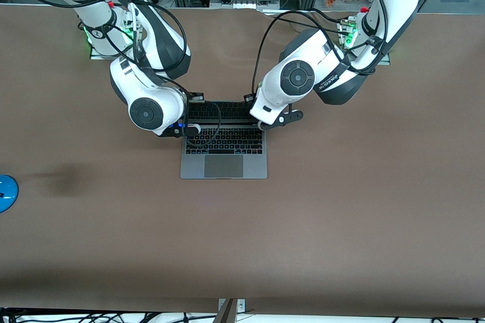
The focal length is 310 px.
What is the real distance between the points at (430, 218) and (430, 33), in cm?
78.9
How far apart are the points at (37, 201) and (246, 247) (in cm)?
73.6
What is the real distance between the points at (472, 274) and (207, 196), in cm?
89.4
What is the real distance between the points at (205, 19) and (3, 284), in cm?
120.7
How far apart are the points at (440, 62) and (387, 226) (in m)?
0.722
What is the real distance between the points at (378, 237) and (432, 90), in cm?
63.6
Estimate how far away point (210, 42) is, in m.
1.263
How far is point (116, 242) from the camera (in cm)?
102.0
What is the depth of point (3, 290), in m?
0.972
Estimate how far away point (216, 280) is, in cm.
98.7
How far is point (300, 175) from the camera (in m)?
1.097
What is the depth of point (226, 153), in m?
1.110
